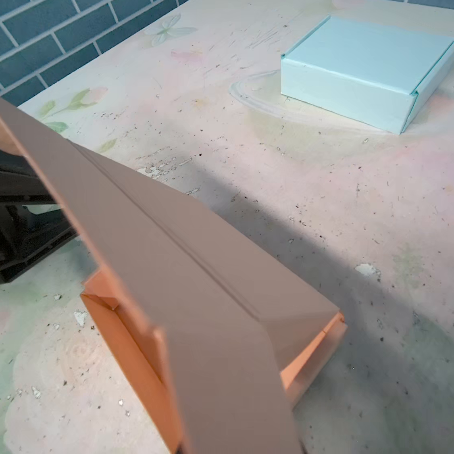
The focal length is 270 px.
Operator: Let me know the depth of the light blue paper box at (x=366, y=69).
Robot: 10.9 inches
Operator: How big is the sideways gap from the hand to the light blue paper box, and which way?
Robot: right by 5.4 inches
